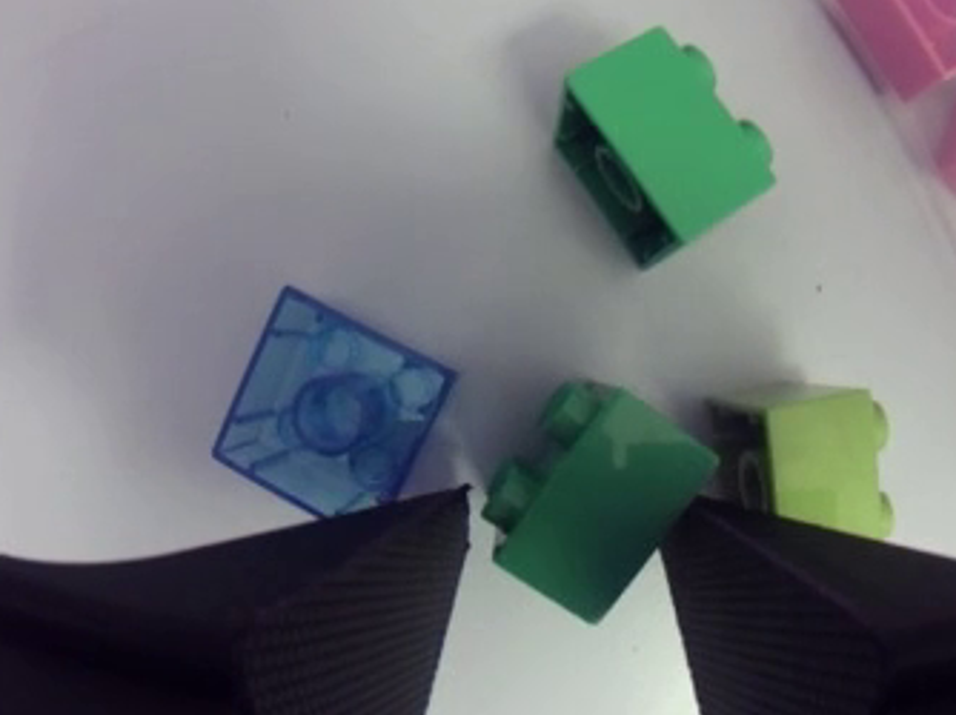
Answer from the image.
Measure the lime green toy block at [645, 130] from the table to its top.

3.1 cm

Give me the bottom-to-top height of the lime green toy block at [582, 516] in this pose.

1.6 cm

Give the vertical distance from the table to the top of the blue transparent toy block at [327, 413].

2.0 cm

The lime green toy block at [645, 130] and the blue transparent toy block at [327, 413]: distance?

6.7 cm

